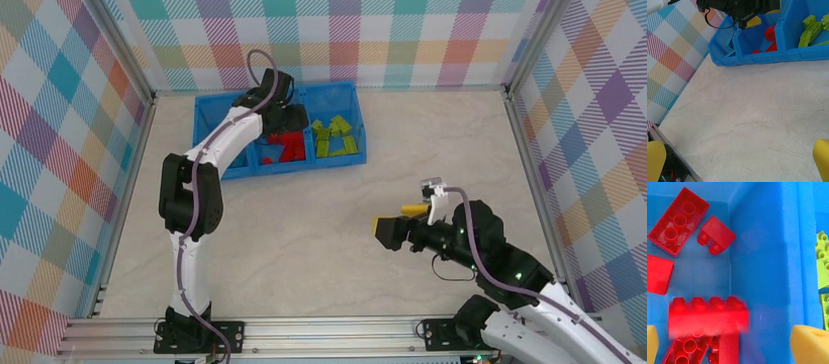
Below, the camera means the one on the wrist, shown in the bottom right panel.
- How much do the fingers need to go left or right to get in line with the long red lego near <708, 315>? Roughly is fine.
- 0.01 m to the left
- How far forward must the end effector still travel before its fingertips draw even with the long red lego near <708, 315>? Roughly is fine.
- 0.04 m
